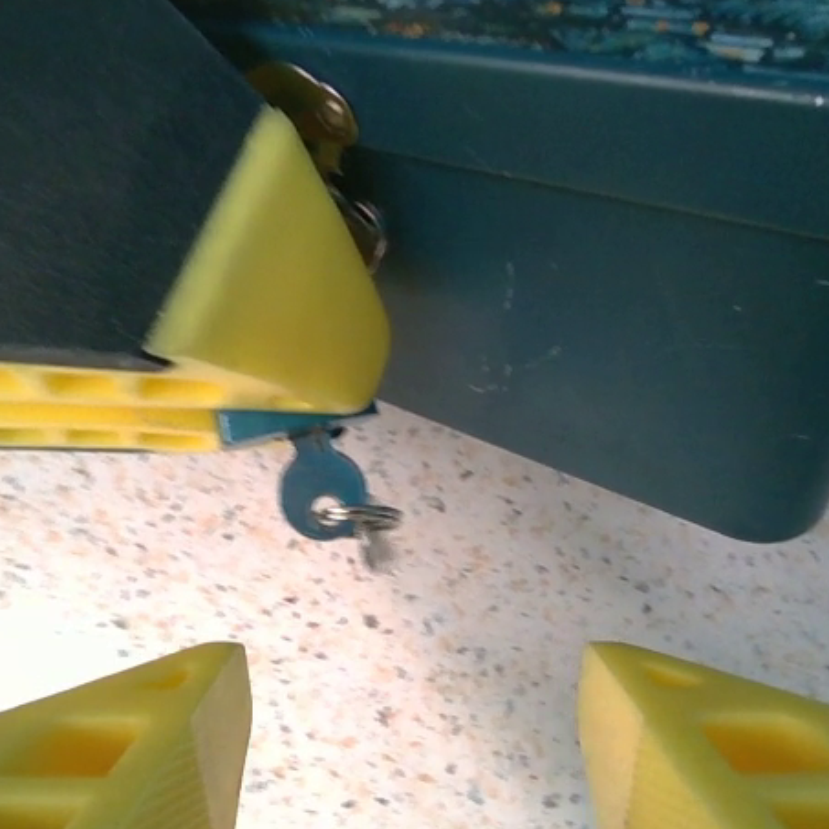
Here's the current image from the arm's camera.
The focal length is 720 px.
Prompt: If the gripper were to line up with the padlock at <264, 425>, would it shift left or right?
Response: The answer is left.

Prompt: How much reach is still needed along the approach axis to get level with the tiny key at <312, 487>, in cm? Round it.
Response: Approximately 3 cm.

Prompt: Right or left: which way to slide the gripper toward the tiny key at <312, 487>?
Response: Left for the tiny key at <312, 487>.

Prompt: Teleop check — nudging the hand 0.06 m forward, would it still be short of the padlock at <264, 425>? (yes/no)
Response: no

